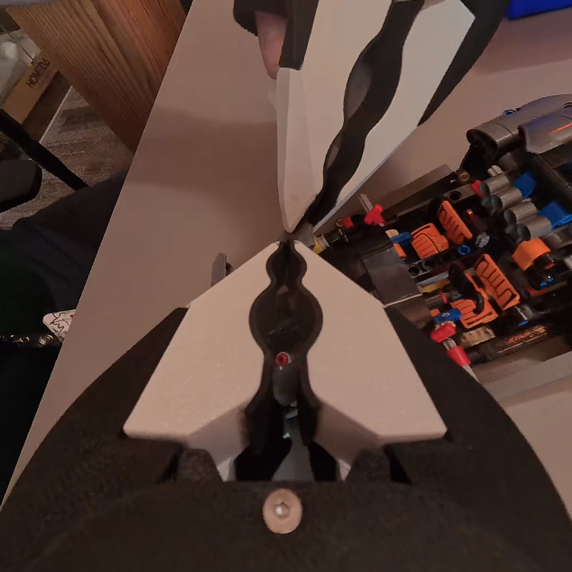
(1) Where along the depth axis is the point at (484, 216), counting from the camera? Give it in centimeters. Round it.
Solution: Approximately 16 cm.
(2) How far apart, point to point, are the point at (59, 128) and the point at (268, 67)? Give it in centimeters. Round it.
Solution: Approximately 212 cm.
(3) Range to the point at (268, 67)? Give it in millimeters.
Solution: It's about 133 mm away.
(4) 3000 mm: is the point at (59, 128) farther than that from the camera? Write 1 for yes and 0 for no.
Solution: 0
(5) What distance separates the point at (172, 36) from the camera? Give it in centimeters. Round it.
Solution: It's about 55 cm away.
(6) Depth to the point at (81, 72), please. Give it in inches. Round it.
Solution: Looks like 21 in.
